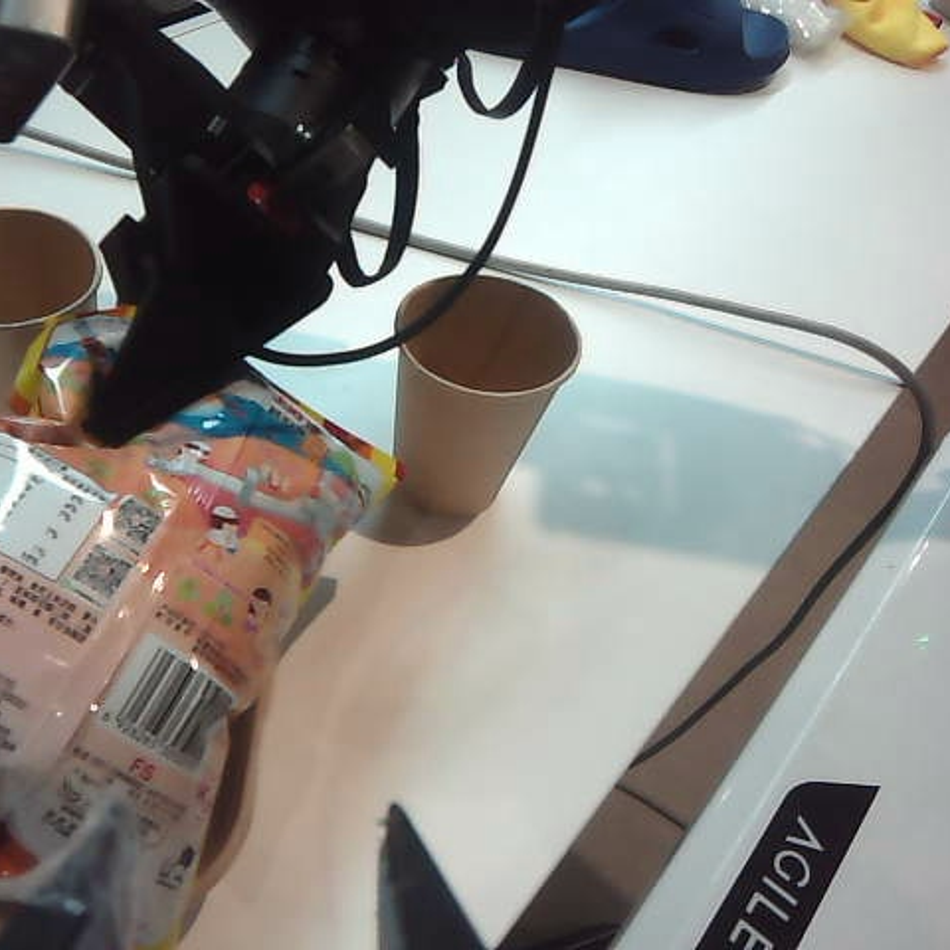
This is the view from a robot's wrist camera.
i need the depth for the paper cup seen at (x=527, y=341)
Report lengths in cm. Write numbers in words.
thirty-nine centimetres
Estimate how far the paper cup seen at (x=527, y=341) sits to the left or right of the gripper tips. Report lengths in cm. Write numbers in words.
right: nine centimetres
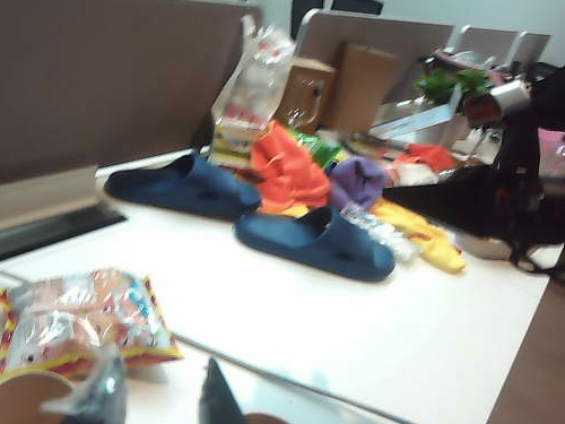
i need the depth for the paper cup seen at (x=11, y=415)
Report lengths in cm. Write numbers in words.
forty-three centimetres
Estimate how far the paper cup seen at (x=11, y=415) sits to the left or right of the gripper tips. Report lengths in cm. Write numbers in words.
left: sixteen centimetres
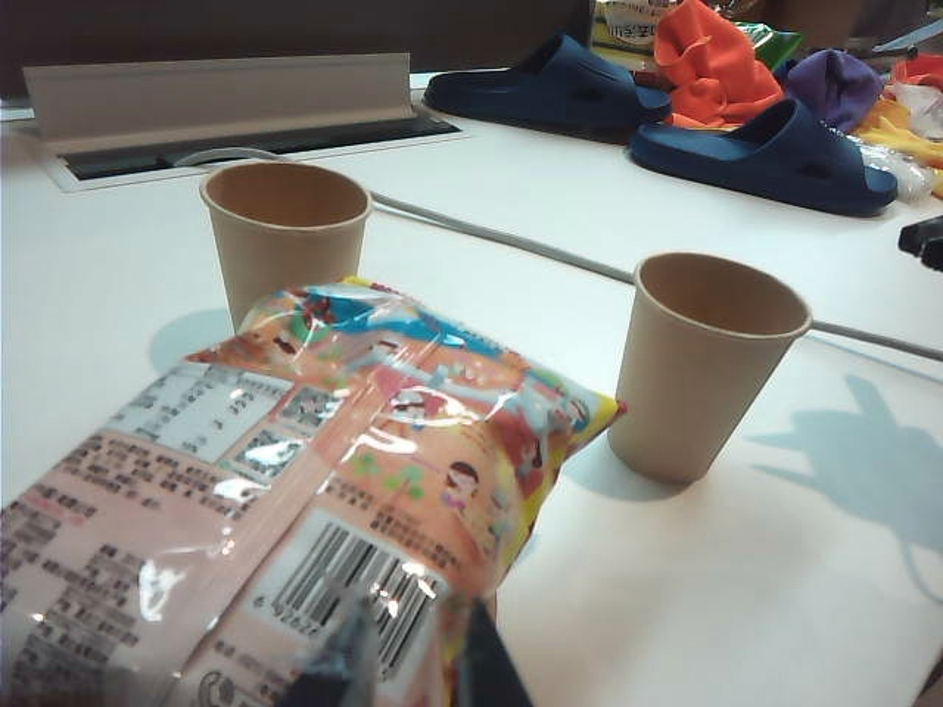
i need the depth for the paper cup seen at (x=696, y=394)
Report lengths in cm. Write numbers in words.
twenty-eight centimetres
Estimate how far the paper cup seen at (x=696, y=394) sits to the left or right of the gripper tips. Report lengths in cm. Write numbers in words.
right: ten centimetres
